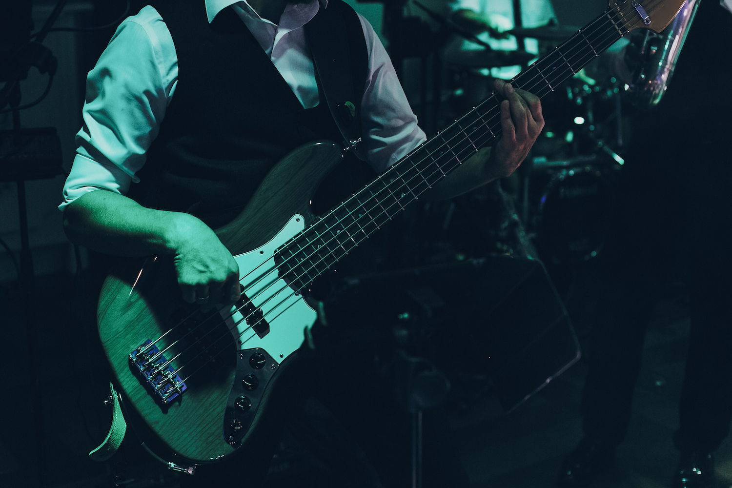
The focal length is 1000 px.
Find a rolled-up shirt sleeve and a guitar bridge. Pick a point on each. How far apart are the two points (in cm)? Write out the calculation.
Rolled-up shirt sleeve: at (123, 105), depth ≈ 145.4 cm
Guitar bridge: at (157, 372), depth ≈ 143.7 cm
Difference in the image plane ≈ 39.0 cm
Depth difference = 145.4 - 143.7 = 1.7 cm
Total distance = √(difference in the image plane² + depth difference²) = √(39.0² + 1.7²) = 39.0 cm
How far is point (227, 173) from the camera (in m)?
1.525
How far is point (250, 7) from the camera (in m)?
1.521
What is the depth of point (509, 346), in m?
1.444
